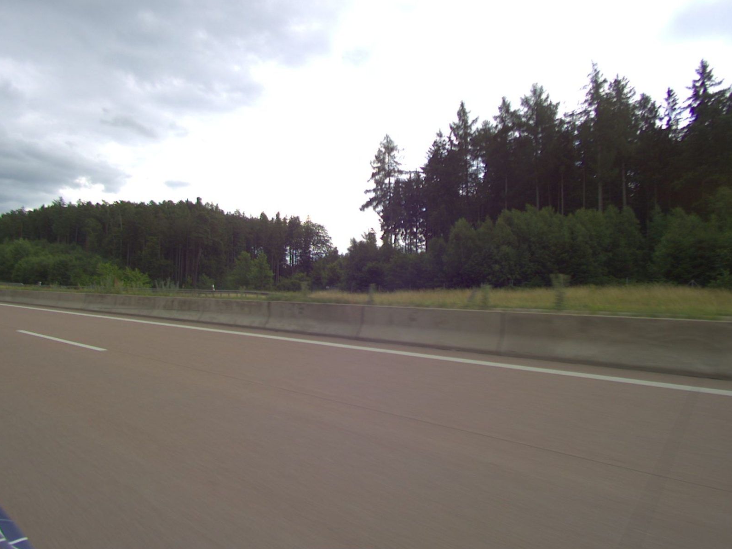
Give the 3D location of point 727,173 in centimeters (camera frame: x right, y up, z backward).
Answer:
(4785, 1304, -6319)

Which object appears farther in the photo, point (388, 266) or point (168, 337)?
point (388, 266)

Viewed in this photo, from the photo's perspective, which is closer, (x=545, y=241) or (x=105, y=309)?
(x=105, y=309)

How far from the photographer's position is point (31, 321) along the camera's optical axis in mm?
16740

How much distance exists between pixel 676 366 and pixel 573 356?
4.70 ft

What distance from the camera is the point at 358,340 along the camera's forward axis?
11.0m

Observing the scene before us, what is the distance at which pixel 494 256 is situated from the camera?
56355 millimetres

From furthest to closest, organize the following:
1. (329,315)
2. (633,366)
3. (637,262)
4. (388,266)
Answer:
1. (388,266)
2. (637,262)
3. (329,315)
4. (633,366)

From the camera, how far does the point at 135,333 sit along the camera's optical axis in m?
12.5

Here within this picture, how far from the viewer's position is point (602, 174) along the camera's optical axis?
65369mm

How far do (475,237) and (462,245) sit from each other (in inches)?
86.2

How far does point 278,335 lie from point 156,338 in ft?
10.2

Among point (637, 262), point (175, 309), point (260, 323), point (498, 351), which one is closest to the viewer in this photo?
point (498, 351)

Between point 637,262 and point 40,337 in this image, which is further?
point 637,262

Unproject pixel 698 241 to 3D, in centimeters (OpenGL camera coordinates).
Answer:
(3394, 330, -4867)

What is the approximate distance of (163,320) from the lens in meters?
16.7

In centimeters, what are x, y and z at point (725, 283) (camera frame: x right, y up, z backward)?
(3171, -74, -4214)

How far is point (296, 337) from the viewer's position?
38.7 feet

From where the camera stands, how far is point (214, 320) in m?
14.8

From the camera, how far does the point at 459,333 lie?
953cm

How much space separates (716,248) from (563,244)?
13.8 m

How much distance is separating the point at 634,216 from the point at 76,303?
5918 centimetres

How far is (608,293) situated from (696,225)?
18043 millimetres
